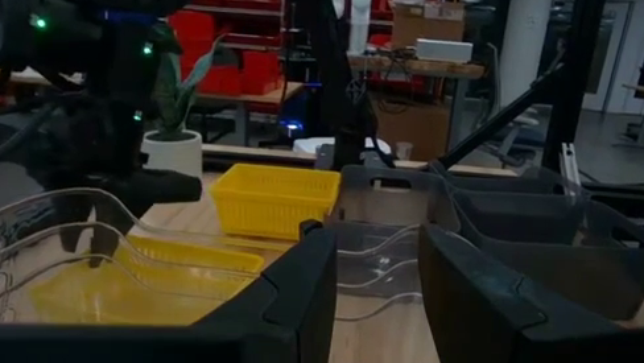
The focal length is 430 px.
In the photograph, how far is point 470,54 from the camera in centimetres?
232.4

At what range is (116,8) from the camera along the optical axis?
1.109ft

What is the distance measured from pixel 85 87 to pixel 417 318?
365 mm

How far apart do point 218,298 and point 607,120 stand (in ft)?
16.595

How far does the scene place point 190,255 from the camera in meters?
0.454

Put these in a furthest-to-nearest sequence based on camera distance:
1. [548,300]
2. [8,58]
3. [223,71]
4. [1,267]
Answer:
[223,71] > [1,267] > [8,58] > [548,300]

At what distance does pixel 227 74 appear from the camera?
236.9cm

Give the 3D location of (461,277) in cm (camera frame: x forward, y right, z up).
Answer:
(7.7, 2.5, -1.8)

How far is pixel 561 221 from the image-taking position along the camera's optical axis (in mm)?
542

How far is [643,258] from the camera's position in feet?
1.363

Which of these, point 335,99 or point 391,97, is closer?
point 335,99

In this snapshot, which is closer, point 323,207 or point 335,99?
point 323,207

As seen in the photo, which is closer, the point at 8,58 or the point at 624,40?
the point at 8,58

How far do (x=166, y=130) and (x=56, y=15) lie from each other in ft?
1.352

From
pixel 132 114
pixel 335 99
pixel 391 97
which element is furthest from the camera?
pixel 391 97

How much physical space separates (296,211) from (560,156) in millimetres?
508

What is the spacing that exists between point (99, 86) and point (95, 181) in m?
0.076

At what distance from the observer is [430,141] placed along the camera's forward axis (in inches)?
105.20

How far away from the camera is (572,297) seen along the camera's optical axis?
430 millimetres

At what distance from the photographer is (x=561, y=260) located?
41.3 cm

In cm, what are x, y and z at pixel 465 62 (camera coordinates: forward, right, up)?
(233.3, 80.3, 66.5)

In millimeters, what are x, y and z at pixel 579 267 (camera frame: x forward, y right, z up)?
(417, 261, -87)

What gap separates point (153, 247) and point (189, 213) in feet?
0.572
